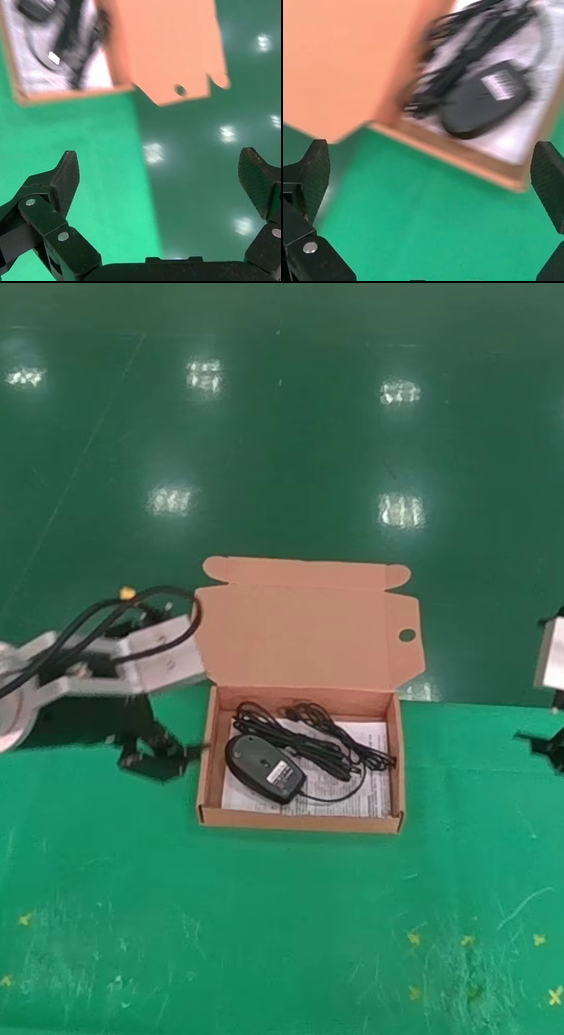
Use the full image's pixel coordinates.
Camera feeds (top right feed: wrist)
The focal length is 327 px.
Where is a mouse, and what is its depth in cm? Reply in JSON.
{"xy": [488, 101], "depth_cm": 34.6}
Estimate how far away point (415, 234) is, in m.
0.373
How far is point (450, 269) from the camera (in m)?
0.349
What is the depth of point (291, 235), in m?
0.091
